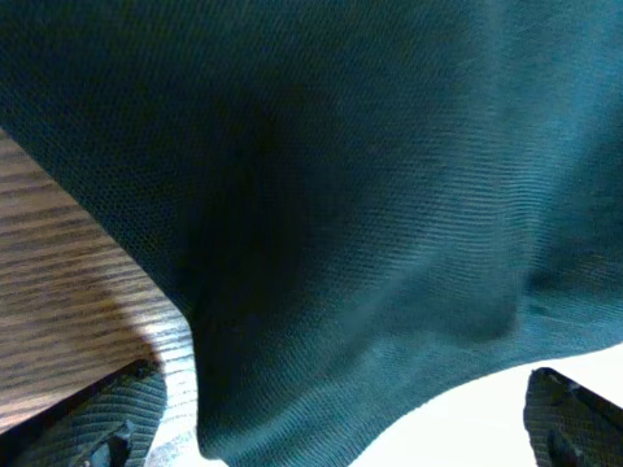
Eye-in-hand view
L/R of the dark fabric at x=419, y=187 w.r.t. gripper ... Right.
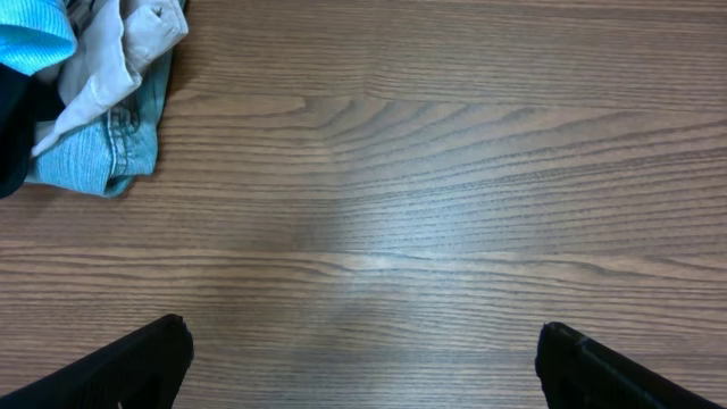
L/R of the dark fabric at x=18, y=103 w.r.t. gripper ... Left.
